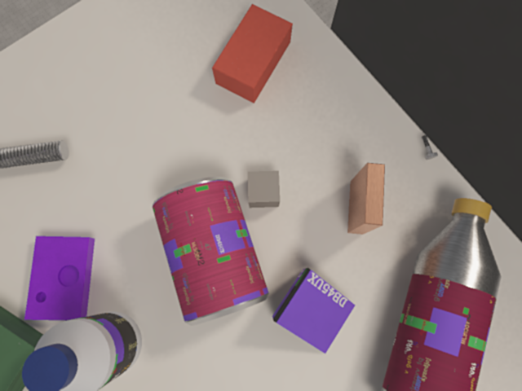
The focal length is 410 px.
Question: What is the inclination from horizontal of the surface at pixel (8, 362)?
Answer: Around 0 degrees.

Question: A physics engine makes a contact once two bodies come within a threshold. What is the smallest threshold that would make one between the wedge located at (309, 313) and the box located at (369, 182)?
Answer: Around 53 mm.

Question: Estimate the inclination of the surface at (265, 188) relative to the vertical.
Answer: Around 90 degrees.

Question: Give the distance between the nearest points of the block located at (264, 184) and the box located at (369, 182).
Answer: Around 68 mm.

